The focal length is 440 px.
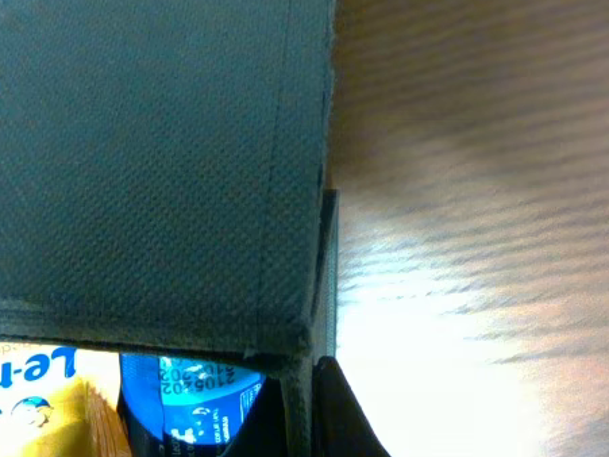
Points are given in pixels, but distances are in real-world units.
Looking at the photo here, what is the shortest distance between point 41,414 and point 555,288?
5.94 inches

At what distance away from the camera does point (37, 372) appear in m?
0.103

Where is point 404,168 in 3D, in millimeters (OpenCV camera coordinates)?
(31, -19, 139)

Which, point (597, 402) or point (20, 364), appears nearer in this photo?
point (20, 364)

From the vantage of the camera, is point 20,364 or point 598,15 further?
point 598,15

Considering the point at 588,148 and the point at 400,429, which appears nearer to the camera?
the point at 588,148

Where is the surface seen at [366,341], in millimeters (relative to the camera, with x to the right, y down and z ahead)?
(21, 39, 152)

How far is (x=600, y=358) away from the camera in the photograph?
143mm

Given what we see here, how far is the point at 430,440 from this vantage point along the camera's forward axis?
0.513 ft

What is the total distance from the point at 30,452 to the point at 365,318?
102 mm

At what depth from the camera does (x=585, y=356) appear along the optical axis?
0.143 m

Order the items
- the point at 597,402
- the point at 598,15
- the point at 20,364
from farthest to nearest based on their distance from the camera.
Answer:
the point at 597,402 → the point at 598,15 → the point at 20,364

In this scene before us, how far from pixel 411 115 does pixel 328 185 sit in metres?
0.033

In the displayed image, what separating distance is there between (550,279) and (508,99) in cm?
5.8

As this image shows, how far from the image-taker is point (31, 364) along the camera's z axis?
0.337 feet

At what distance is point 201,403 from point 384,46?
111 mm

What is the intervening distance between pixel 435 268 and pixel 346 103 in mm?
60

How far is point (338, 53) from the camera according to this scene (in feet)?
0.441

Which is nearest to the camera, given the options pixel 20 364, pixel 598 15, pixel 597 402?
pixel 20 364

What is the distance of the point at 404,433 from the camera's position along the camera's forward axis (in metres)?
0.157

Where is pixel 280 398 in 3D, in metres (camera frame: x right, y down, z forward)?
(-0.004, 0.029, 0.074)

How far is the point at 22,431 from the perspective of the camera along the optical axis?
0.103 meters

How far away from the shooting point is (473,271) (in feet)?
0.467
